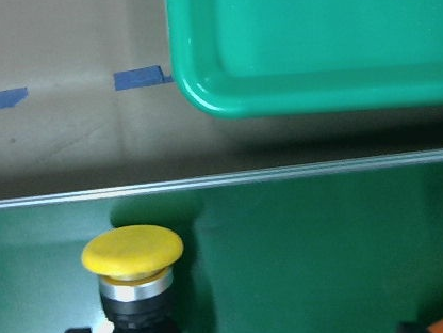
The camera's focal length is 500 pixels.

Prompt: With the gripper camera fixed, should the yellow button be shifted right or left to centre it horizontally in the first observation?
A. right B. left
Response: A.

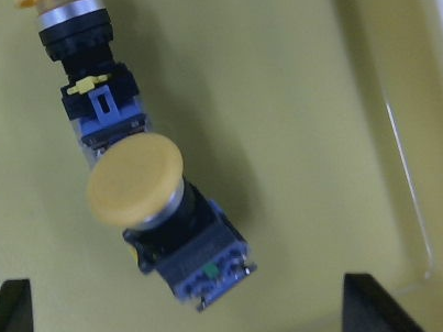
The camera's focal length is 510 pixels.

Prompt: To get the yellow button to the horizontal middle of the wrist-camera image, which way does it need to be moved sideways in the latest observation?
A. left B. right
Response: B.

